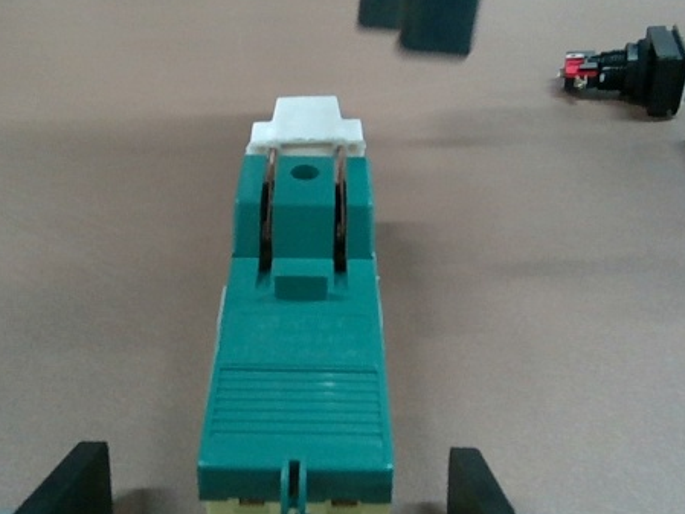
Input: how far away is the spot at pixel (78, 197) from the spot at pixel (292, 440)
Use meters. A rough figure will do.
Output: Approximately 0.17 meters
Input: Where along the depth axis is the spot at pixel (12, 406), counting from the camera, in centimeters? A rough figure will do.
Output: Approximately 17 centimeters
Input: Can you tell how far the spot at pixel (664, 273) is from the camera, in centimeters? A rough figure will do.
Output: Approximately 23 centimeters
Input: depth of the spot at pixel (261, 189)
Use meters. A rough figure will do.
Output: Approximately 0.17 meters
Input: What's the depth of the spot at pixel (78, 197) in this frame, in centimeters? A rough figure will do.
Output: Approximately 25 centimeters
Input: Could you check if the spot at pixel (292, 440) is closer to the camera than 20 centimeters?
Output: Yes
